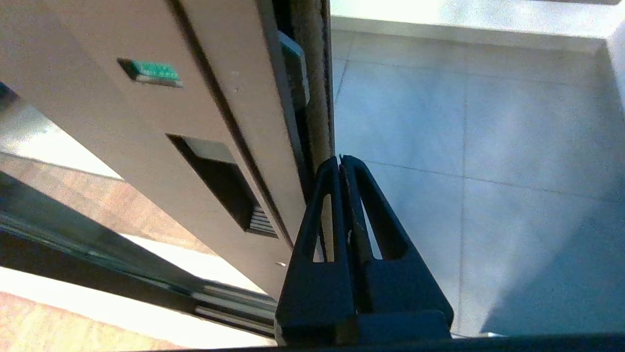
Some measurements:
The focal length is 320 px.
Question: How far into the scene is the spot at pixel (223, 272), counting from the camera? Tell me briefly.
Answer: Around 1103mm.

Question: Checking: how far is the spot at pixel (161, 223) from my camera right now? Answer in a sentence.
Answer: That's 1220mm.

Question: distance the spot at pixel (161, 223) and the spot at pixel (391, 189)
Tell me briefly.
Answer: roughly 927mm

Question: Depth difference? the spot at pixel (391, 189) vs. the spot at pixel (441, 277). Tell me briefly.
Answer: By about 175mm.

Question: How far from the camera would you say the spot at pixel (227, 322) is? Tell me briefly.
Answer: 1078mm, roughly.

